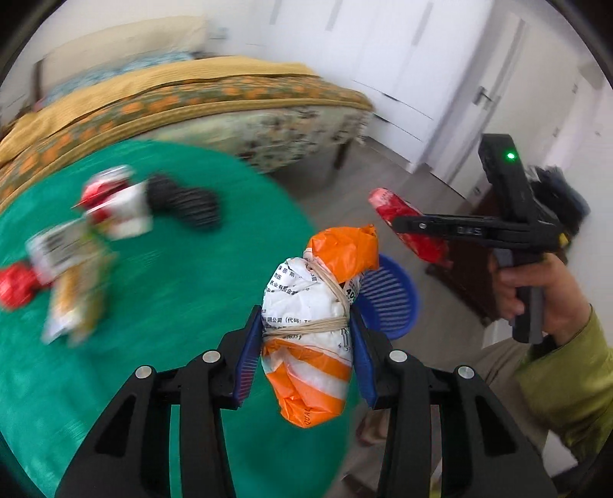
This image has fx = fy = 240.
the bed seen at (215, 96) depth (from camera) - 50.8 cm.
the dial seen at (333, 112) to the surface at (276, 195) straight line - No dial visible.
